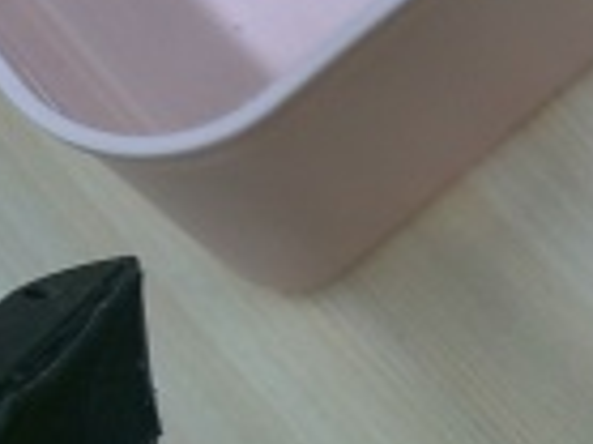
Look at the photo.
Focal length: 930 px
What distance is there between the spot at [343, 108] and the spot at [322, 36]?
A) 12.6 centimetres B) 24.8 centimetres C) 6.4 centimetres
A
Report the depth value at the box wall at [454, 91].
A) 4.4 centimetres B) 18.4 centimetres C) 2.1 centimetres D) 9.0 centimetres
B
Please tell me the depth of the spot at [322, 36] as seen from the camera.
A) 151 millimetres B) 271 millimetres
B
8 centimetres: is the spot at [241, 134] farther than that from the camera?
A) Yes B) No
A
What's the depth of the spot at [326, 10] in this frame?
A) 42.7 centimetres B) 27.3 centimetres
B
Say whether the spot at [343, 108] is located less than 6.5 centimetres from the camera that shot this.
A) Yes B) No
B
